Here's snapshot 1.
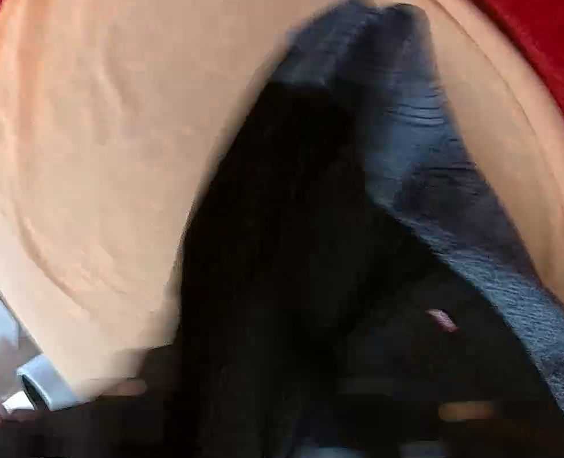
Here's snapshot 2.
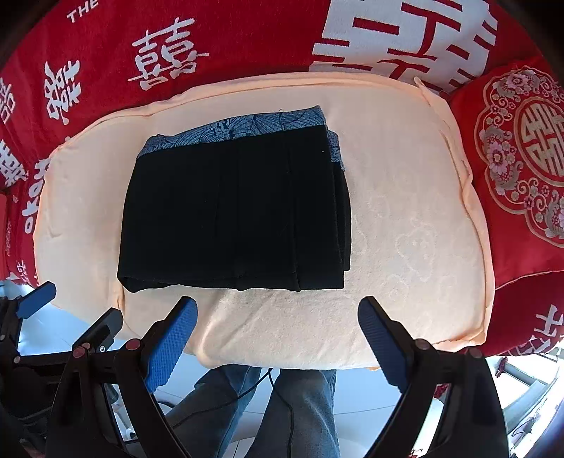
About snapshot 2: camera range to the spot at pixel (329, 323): 25.6 centimeters.
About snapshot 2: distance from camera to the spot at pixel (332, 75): 31.5 centimeters.
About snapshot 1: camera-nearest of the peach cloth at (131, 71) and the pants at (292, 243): The pants.
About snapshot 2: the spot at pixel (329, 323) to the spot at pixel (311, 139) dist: 21.9 centimeters.
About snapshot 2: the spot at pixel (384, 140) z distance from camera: 28.8 centimeters.
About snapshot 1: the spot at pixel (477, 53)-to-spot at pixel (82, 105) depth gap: 5.0 centimeters.
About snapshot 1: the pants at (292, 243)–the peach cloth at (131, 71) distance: 12.0 centimeters.
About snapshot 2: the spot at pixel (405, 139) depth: 28.6 centimeters.
